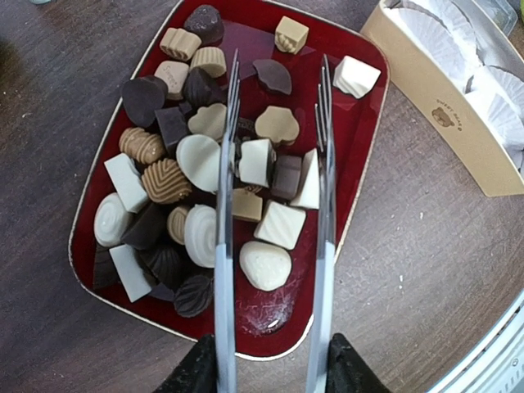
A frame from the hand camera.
If something struck the white chunk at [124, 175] on its left as seen in the photo, would the white chunk move toward the edge or the middle of the frame?
Options: the edge | the middle
the middle
To nudge the white chunk with the gripper, which way should the gripper head, right or left, from the camera's view?
Options: right | left
left
